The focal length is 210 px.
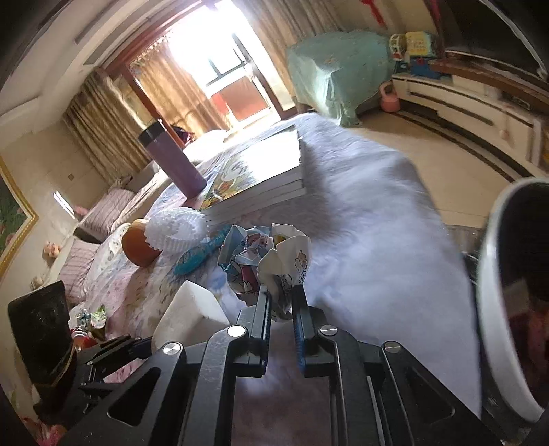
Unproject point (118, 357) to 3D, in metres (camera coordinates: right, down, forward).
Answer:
(-0.156, 0.118, 0.135)

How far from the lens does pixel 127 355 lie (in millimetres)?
144

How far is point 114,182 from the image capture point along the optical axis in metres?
2.11

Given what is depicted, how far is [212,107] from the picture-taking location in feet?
9.74

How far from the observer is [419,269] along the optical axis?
0.12 m

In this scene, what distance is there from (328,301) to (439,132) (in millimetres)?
1405

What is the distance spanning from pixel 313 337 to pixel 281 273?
1.69 inches

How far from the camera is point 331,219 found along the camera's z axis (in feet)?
0.65

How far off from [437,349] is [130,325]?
0.37 m

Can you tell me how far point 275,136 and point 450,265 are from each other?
1.160 feet

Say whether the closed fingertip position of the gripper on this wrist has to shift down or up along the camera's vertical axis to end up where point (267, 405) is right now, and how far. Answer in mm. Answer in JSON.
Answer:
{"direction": "down", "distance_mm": 78}

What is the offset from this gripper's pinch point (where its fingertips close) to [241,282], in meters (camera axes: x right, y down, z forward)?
(-0.025, -0.007, 0.002)

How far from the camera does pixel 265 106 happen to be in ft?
10.16

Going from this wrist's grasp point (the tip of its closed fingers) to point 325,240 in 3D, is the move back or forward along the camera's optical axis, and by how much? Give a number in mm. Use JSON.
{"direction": "forward", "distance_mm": 55}

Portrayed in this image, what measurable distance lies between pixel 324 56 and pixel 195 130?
263.3 cm

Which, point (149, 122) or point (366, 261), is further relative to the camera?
point (149, 122)

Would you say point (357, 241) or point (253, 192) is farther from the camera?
point (253, 192)

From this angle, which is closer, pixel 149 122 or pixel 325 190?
pixel 325 190

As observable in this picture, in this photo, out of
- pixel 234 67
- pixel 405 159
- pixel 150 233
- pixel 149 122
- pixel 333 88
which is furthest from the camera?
pixel 234 67

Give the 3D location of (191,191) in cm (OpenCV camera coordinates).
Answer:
(-20.2, -10.2, 45.7)

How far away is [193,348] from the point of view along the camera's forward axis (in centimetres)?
7.2

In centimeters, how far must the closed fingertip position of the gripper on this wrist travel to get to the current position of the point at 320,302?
3.5

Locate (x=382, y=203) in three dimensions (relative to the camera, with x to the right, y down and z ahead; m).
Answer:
(0.093, -0.029, 0.175)

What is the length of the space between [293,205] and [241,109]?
11.902 ft

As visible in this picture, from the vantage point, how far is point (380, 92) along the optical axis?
123.6 centimetres

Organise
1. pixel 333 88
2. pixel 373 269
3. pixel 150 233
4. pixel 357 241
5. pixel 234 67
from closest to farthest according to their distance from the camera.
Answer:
pixel 373 269, pixel 357 241, pixel 150 233, pixel 333 88, pixel 234 67

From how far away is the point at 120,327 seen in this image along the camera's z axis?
258mm
